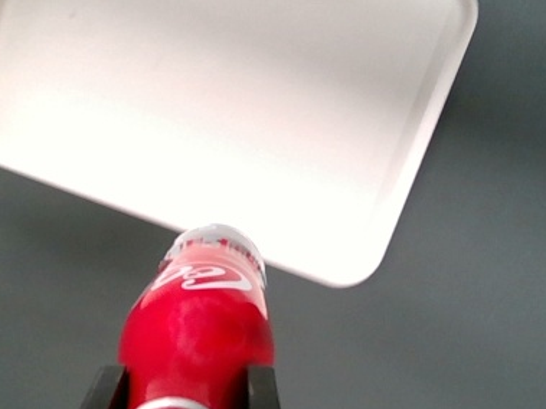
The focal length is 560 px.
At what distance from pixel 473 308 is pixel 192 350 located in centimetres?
40.2

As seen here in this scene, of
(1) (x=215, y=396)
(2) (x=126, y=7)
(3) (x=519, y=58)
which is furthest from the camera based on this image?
(3) (x=519, y=58)

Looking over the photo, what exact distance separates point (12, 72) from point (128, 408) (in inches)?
15.45

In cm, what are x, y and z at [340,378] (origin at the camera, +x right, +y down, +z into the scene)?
(5.9, 15.4, 49.8)

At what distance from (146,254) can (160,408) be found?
358 millimetres

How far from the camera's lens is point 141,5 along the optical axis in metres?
0.45

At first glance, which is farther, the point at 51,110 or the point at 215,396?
the point at 51,110

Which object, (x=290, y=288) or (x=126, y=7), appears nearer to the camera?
(x=126, y=7)

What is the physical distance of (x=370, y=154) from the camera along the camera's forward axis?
47.5 cm

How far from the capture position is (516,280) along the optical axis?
1.634 ft

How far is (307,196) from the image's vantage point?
0.47 metres

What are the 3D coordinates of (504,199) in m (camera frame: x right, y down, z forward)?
(0.194, -0.004, 0.488)

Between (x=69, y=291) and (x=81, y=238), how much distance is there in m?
0.05

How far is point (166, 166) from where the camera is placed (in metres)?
0.46

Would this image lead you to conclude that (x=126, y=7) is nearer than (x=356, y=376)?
Yes

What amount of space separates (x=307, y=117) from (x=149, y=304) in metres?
0.32

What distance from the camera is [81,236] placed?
1.529 ft

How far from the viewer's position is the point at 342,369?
1.631 feet

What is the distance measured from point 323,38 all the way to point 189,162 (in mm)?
150

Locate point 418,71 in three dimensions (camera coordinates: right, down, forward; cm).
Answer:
(11.8, -10.9, 46.9)

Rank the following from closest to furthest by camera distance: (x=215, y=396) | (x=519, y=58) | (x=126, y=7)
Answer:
(x=215, y=396) → (x=126, y=7) → (x=519, y=58)

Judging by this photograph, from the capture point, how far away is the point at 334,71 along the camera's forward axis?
1.521 feet

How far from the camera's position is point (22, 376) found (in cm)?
47.8
